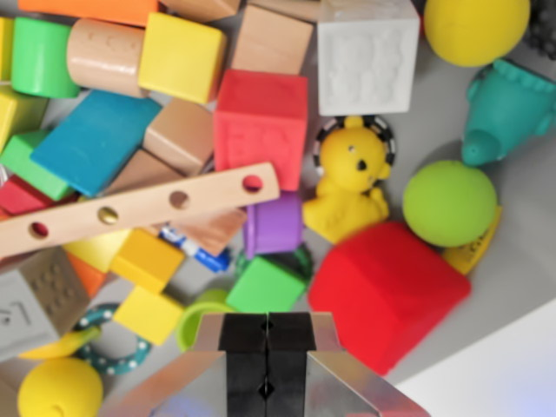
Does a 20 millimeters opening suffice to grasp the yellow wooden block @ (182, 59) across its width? No.
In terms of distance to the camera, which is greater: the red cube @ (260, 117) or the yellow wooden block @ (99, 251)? The yellow wooden block.
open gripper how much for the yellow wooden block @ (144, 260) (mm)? 41 millimeters.
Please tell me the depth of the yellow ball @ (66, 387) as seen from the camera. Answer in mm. 343 millimeters.
